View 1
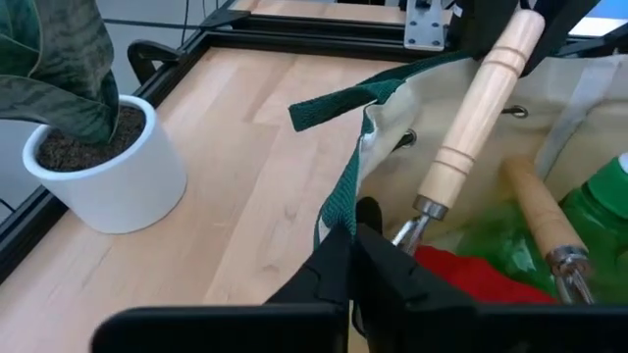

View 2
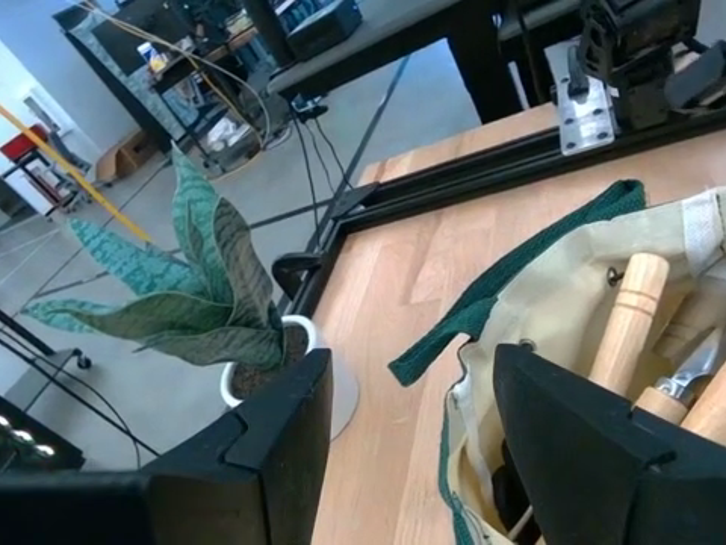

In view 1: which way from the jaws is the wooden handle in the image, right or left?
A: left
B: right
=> B
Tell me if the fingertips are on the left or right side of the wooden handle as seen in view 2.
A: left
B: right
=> A
